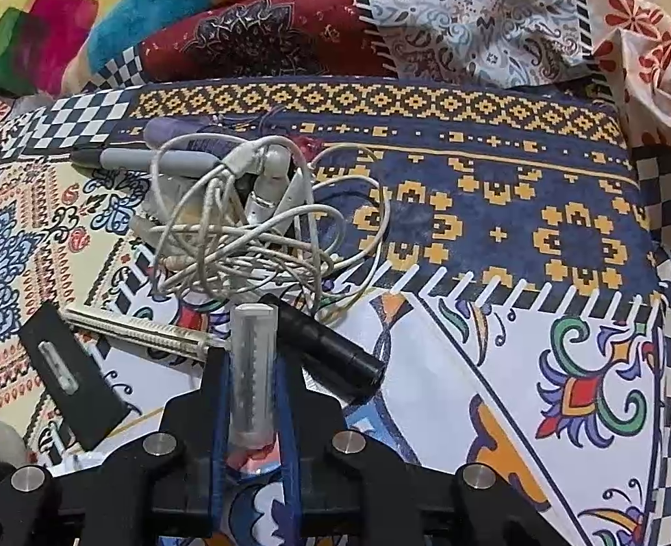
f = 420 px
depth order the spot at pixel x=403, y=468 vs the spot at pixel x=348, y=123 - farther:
the spot at pixel x=348, y=123
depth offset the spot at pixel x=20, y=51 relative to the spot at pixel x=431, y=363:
268 mm
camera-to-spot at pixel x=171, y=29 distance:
301 mm
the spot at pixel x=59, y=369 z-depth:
142 mm
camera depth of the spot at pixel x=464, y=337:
135 mm
